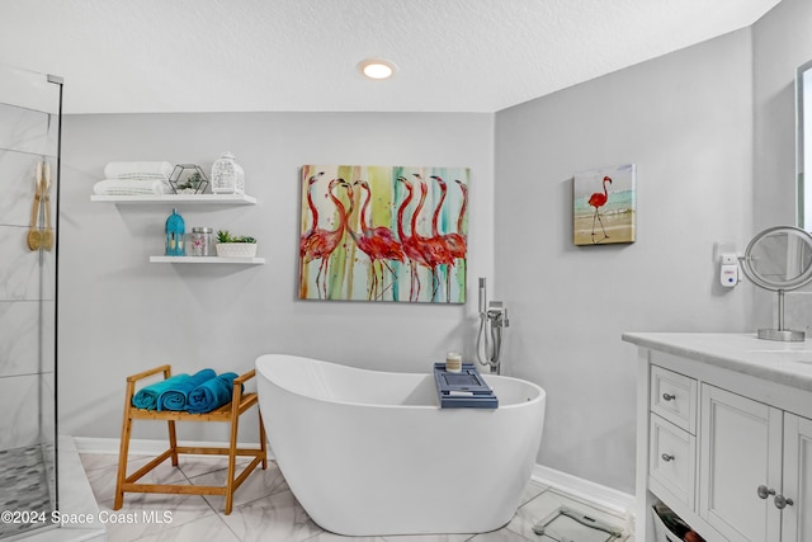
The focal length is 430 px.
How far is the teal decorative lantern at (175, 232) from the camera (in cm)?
265.2
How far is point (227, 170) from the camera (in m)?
2.568
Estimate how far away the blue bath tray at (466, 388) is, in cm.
185.1
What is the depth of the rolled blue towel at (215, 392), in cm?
214.8
